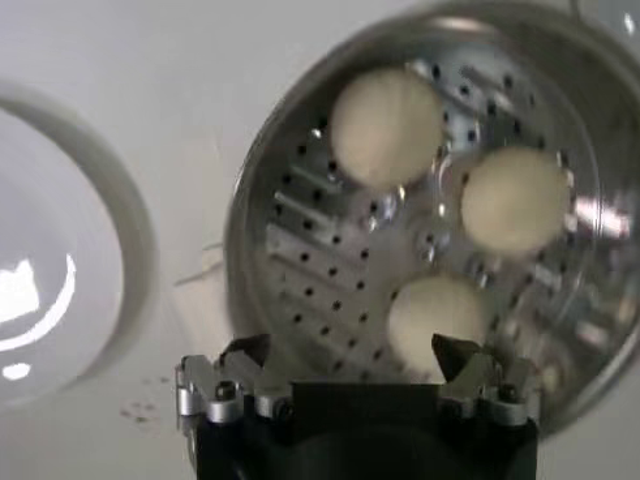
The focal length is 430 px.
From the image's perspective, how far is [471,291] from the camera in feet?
1.076

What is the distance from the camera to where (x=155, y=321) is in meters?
0.485

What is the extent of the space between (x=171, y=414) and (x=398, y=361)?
30.9cm

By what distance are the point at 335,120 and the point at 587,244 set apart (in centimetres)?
22.7

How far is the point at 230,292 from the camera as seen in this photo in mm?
270

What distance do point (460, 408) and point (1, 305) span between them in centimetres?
49.2

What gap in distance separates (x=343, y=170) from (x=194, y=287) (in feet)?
0.429

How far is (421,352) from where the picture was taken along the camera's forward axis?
0.324 m

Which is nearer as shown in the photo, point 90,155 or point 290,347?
point 290,347

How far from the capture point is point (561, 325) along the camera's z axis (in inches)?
13.51

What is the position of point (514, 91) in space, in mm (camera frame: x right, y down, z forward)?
(140, -106, 307)

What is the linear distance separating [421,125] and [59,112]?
1.162 ft

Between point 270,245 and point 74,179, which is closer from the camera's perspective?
point 270,245

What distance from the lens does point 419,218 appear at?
328 millimetres

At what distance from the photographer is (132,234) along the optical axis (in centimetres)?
45.8

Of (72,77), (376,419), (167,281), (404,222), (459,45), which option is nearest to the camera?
(376,419)

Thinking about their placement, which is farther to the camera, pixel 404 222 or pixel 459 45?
pixel 404 222

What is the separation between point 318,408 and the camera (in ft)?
0.502

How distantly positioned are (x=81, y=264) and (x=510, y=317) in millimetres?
416

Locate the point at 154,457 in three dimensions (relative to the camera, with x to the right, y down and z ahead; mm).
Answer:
(-203, 266, 530)

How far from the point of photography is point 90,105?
423mm

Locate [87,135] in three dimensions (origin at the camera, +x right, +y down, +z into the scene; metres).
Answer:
(-0.228, -0.103, 0.429)

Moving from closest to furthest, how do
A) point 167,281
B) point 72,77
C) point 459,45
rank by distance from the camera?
point 459,45 < point 72,77 < point 167,281
